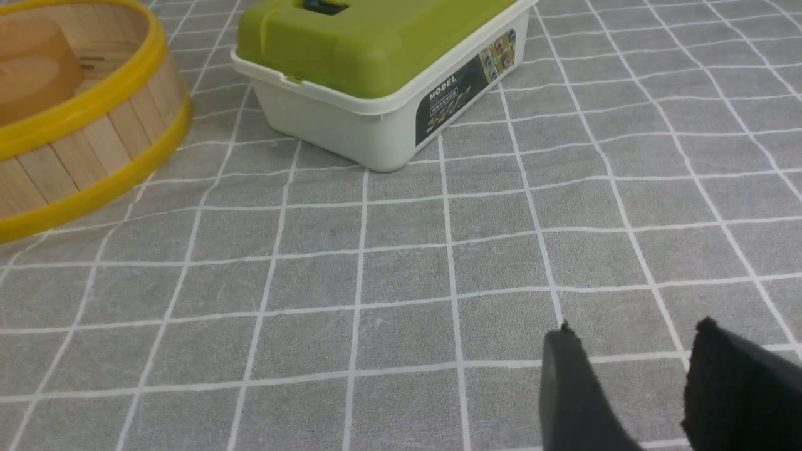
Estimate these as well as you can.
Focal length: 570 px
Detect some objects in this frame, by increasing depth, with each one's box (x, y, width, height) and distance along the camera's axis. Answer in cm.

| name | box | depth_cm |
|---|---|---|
| green and white plastic box | [231, 0, 306, 172] | 30.6 |
| round wooden basket | [0, 0, 192, 242] | 35.5 |
| brown round object | [0, 56, 73, 71] | 36.4 |
| brown round object | [0, 18, 84, 72] | 39.5 |

